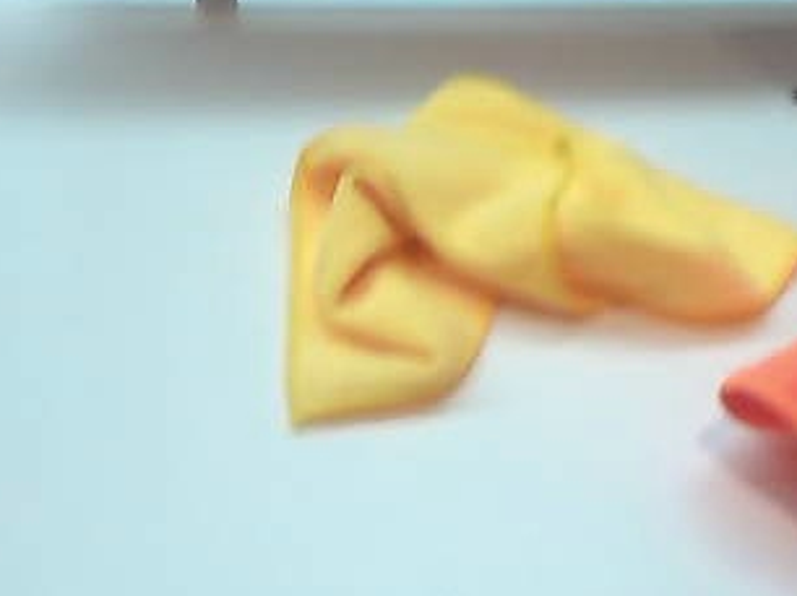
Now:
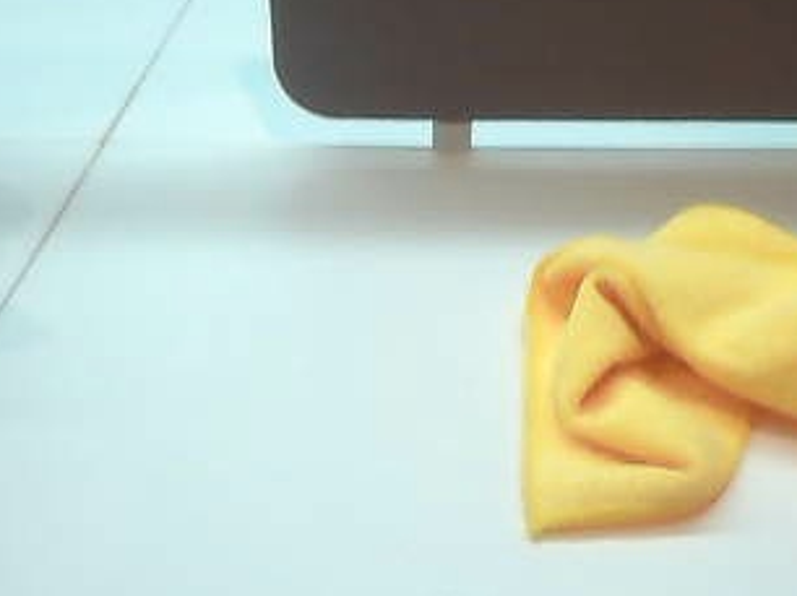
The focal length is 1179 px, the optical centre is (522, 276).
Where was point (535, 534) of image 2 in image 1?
[297, 424]
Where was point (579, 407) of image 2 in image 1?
[339, 300]
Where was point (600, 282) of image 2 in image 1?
[358, 179]
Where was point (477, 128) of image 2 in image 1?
out of view
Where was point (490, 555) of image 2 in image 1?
[257, 448]
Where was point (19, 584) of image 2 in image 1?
out of view
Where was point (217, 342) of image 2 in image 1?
out of view
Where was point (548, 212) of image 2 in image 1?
[316, 80]
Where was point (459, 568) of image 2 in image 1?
[228, 463]
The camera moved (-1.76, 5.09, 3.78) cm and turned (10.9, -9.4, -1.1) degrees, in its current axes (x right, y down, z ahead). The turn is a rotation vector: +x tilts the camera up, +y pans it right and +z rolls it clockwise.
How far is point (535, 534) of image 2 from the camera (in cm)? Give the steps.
Same point in image 1: (297, 424)
Lens distortion: small
With the camera's turn undone = (297, 424) rotated by (-10.9, 9.4, 1.1) degrees = (483, 653)
Shift in y = 653 - 534 = 119 px
Pixels from centre = 653 - 276 = 377 px
Depth = (focal length * move down - pixels from centre * move ahead) / shift = (1179 * 5.09 - 377 * 3.78) / 119 = (6001.11 - 1425.06) / 119 = 4576.05 / 119 = 38.5 cm
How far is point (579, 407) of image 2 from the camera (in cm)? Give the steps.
Same point in image 1: (339, 300)
Lens distortion: small
With the camera's turn undone = (339, 300) rotated by (-10.9, 9.4, 1.1) degrees = (530, 525)
Shift in y = 525 - 407 = 118 px
Pixels from centre = 525 - 276 = 249 px
Depth = (focal length * move down - pixels from centre * move ahead) / shift = (1179 * 5.09 - 249 * 3.78) / 118 = (6001.11 - 941.22) / 118 = 5059.89 / 118 = 42.9 cm
